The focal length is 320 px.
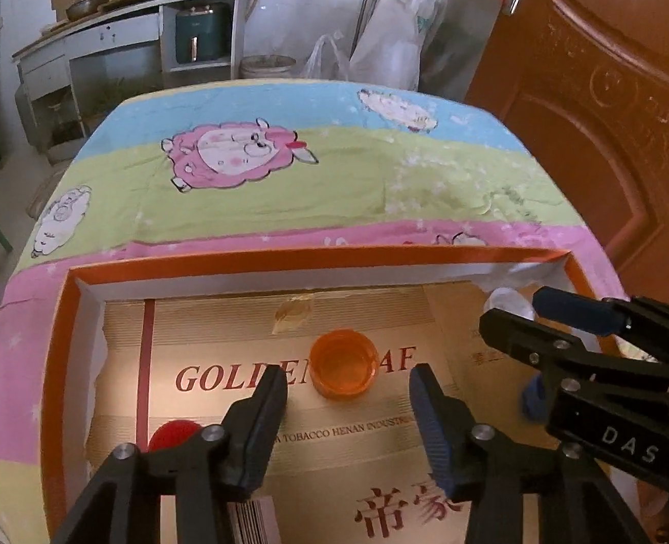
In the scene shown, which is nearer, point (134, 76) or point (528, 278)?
point (528, 278)

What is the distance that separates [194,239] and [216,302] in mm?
50

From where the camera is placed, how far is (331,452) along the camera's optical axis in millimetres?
114

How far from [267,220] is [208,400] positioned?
0.369 feet

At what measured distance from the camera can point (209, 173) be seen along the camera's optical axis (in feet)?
0.698

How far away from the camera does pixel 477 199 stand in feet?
0.790

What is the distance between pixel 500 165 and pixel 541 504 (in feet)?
1.070

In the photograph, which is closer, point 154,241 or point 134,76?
point 154,241

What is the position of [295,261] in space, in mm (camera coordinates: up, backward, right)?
(5, -140, -17)

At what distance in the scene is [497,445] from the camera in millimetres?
64

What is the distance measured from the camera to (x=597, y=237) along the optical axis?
0.441 m

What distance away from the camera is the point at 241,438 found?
7.4cm

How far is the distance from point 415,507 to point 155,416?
11.9cm

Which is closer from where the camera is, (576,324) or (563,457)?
(563,457)

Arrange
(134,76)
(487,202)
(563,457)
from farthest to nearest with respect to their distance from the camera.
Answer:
(134,76) > (487,202) > (563,457)

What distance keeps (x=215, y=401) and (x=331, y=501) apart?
64mm

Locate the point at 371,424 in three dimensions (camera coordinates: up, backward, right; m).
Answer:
(-0.065, -0.123, 0.015)

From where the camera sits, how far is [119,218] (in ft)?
0.581

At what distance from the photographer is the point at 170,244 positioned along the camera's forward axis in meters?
0.169

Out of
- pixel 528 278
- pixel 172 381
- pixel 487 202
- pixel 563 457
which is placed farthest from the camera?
pixel 487 202

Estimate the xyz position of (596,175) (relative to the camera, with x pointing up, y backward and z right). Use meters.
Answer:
(0.196, -0.423, 0.494)

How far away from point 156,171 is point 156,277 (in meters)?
0.127

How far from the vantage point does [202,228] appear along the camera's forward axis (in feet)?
0.591
